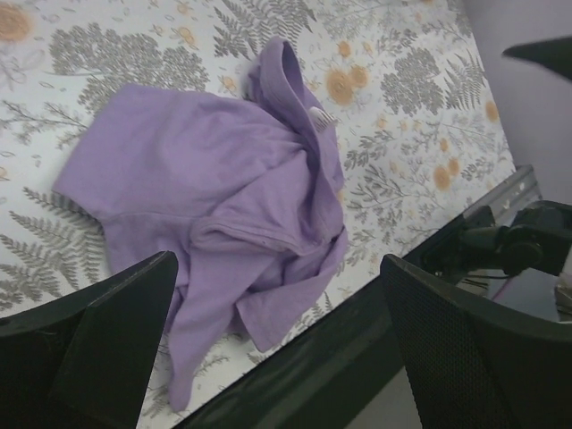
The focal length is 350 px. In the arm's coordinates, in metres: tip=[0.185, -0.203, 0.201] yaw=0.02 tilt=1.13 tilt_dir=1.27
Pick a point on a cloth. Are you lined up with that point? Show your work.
Cloth: at (227, 183)
Going straight down, the gripper lands at: (158, 264)
Gap right in the image ≈ 0.029 m
Gap up in the image ≈ 0.061 m
Image right, in the arm's axes = (cos(yaw), sin(yaw)) = (cos(0.02), sin(0.02)) = (1.000, 0.020)
Image up, in the arm's axes = (-sin(yaw), cos(yaw)) = (-0.020, 1.000)
Move = gap right * image right + gap up * image up = 0.029 * (1.000, 0.020) + 0.061 * (-0.020, 1.000) = (0.028, 0.062) m
Target = tip + move = (0.185, -0.203) + (0.028, 0.062) = (0.213, -0.141) m
Length of the move = sqrt(0.028^2 + 0.062^2) = 0.068 m
Lined up (within 0.02 m)? 0.068 >= 0.02, so no
